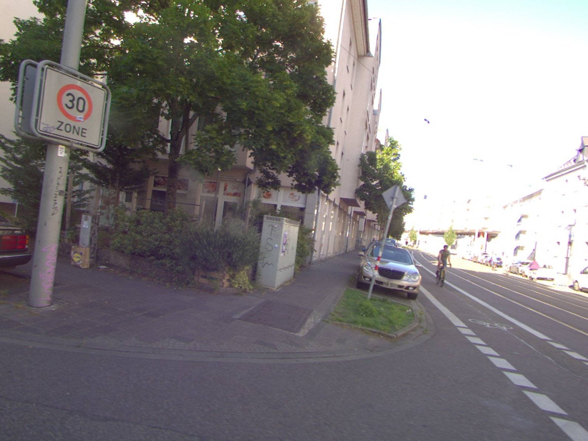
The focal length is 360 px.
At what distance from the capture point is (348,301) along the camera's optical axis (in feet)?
28.8

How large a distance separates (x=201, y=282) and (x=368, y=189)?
1609cm

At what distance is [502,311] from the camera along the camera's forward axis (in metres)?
11.1

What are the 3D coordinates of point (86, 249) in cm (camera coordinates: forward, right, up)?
(799, -468, -63)

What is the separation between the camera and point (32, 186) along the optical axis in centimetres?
904

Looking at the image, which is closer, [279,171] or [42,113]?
[42,113]

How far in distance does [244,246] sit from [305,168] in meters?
2.97

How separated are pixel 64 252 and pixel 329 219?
14.6m

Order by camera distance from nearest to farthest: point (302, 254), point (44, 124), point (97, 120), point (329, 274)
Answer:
point (44, 124), point (97, 120), point (302, 254), point (329, 274)

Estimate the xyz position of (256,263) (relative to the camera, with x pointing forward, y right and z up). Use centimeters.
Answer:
(764, -81, -88)

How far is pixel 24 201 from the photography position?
880 centimetres

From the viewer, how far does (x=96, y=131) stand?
5255 mm

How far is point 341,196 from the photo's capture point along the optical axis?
23.6m

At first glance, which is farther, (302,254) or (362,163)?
(362,163)

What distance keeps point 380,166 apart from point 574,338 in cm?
1489

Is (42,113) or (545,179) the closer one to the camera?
(42,113)

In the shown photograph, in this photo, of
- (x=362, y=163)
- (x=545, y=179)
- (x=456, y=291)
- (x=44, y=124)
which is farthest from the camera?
(x=545, y=179)

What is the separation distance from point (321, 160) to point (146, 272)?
5.71 metres

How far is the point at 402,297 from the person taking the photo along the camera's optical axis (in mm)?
11561

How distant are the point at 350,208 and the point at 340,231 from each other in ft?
18.2

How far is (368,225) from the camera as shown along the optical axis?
49746 millimetres

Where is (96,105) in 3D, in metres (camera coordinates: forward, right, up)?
(5.25, -2.90, 1.62)

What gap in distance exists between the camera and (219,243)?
7.03 metres
